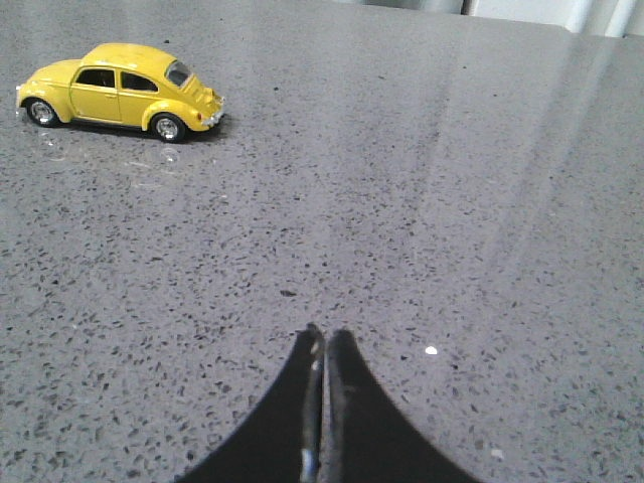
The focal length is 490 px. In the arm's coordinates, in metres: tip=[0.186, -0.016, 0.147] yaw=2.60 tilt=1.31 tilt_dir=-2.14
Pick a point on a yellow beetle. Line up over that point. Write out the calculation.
Yellow beetle: pixel (119, 91)
Where the gripper would land: (323, 408)
Gap right in the image ≈ -0.105 m
Gap up in the image ≈ 0.182 m
Image right, in the arm's axes = (cos(yaw), sin(yaw)) = (cos(2.60), sin(2.60)) = (-0.857, 0.516)
Image up, in the arm's axes = (-sin(yaw), cos(yaw)) = (-0.516, -0.857)
Move = gap right × image right + gap up × image up = -0.105 × (-0.857, 0.516) + 0.182 × (-0.516, -0.857) = (-0.004, -0.210) m
New position = tip + move = (0.186, -0.016) + (-0.004, -0.210) = (0.182, -0.226) m
Distance to move = √((-0.004)² + (-0.210)²) = 0.210 m
Lined up before moving (within 0.02 m)? 0.210 ≥ 0.02, so no
